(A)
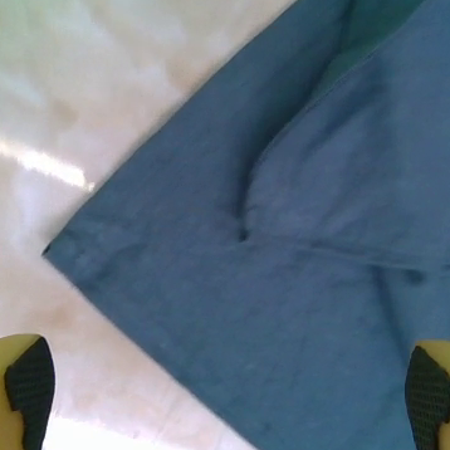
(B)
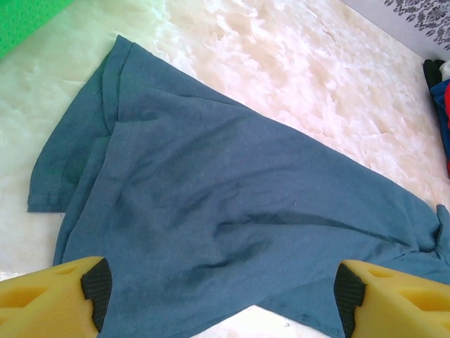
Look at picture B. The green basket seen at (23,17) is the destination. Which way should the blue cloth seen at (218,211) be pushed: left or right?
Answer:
left
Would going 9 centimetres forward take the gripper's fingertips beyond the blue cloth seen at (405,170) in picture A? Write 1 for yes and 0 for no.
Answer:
0
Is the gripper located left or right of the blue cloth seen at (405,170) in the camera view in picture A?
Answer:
left
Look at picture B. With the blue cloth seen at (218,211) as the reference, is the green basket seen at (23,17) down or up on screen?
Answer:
up
